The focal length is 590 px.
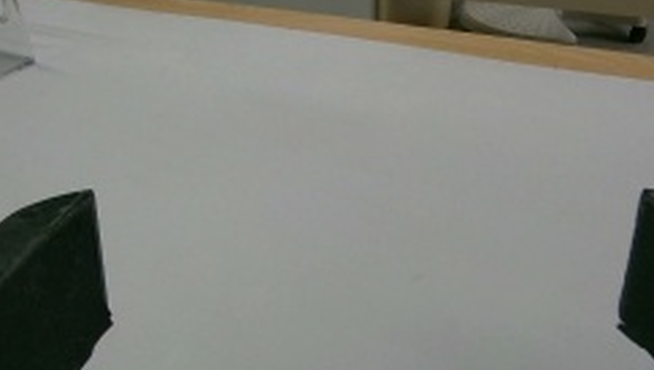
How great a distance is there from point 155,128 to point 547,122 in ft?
0.73

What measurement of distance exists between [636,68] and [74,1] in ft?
1.64

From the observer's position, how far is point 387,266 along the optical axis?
9.41 inches

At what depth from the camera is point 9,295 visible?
2.65 inches

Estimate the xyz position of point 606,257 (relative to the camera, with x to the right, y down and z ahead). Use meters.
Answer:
(0.111, 0.029, 0.236)

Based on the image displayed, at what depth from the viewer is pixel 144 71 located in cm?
41.1

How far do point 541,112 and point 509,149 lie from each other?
49 mm

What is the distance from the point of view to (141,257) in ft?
0.81

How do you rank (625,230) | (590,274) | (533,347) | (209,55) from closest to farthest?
1. (533,347)
2. (590,274)
3. (625,230)
4. (209,55)

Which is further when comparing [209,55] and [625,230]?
[209,55]

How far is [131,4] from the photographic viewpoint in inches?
21.58

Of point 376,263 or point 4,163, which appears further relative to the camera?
point 4,163

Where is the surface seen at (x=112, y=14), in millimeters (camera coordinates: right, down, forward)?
(-194, -153, 521)

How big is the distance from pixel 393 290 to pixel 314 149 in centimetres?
11.0

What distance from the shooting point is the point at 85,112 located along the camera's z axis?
14.32 inches

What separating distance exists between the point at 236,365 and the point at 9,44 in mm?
334

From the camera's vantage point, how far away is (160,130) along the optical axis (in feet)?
1.11

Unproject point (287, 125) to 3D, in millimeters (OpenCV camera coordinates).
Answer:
(-23, -34, 338)

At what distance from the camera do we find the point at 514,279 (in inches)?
9.03

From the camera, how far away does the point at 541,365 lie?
196 millimetres

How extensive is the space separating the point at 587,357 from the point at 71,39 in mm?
442

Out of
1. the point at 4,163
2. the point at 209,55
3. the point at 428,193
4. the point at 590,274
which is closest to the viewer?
the point at 590,274

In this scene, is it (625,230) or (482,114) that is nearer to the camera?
(625,230)
